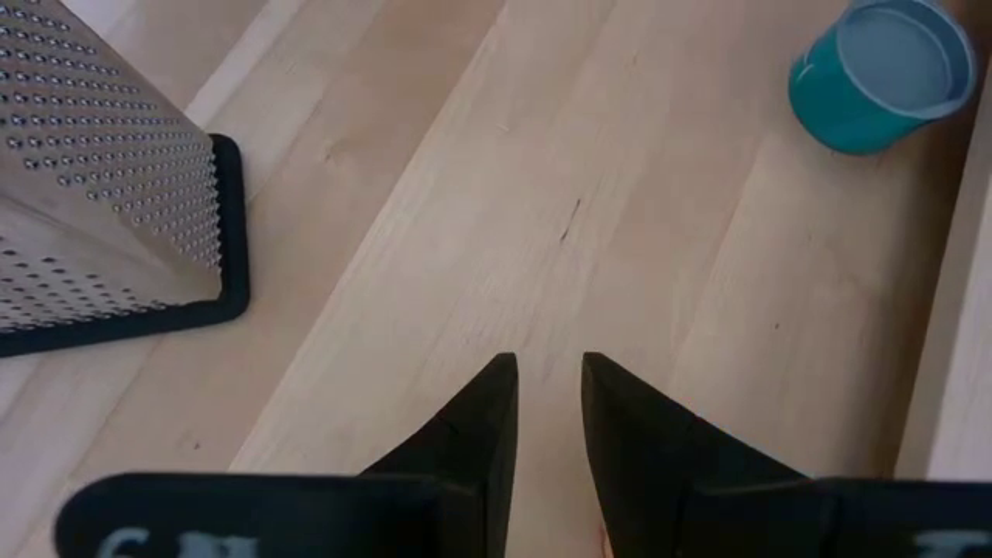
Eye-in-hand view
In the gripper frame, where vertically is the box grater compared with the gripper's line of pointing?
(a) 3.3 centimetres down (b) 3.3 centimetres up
b
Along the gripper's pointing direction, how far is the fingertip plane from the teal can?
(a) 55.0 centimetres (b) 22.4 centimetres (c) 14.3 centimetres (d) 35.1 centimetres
c
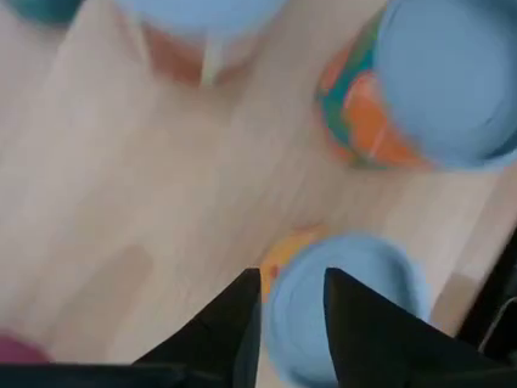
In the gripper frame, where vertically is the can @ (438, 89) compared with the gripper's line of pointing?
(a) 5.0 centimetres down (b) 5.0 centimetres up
b
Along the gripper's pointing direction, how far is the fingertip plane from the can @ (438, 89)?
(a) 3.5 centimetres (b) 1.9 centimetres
a
